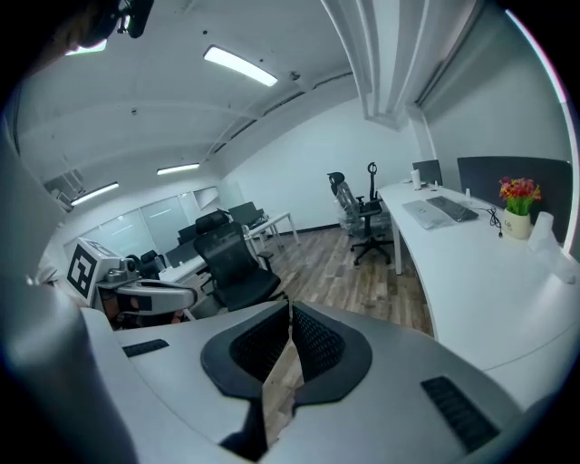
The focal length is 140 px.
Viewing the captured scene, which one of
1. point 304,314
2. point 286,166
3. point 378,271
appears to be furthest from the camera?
point 286,166

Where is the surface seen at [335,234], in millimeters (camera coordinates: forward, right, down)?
(2787, 955, 4)

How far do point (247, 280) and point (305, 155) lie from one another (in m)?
2.770

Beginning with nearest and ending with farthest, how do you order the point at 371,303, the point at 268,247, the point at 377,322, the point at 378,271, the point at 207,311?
1. the point at 377,322
2. the point at 371,303
3. the point at 378,271
4. the point at 207,311
5. the point at 268,247

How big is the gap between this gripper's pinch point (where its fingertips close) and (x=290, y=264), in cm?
219.9

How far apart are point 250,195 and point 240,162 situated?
41.57 inches

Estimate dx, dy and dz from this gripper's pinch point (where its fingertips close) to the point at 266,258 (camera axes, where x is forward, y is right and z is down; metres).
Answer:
(1.178, -0.215, 0.182)

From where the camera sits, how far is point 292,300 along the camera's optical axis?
4.697ft

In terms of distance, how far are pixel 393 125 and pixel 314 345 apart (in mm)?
3210

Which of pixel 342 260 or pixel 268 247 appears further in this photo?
pixel 268 247

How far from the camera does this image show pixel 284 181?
3282 mm

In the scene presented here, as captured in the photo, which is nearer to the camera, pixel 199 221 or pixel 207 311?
pixel 199 221

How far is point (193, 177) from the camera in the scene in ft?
11.806

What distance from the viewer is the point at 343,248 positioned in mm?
2101

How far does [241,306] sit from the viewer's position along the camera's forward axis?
0.924m

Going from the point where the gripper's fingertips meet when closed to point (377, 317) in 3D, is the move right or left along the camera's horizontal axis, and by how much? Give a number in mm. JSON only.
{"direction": "right", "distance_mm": 687}

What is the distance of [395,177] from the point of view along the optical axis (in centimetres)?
205.4

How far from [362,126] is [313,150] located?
1.104 metres

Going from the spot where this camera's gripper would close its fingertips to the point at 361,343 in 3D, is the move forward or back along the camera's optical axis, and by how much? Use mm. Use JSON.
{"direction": "back", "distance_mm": 58}

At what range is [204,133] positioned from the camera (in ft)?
9.166

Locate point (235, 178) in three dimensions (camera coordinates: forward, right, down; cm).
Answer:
(403.9, -176.0, -179.7)

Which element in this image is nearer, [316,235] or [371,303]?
[371,303]

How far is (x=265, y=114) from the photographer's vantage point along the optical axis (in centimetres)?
280.7

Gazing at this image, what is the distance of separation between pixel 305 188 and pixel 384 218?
204.0 centimetres

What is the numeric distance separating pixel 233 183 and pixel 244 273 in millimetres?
3667

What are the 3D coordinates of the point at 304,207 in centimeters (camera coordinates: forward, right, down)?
(329.2, 33.9, -66.0)

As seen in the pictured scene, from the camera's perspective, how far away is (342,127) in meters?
2.196
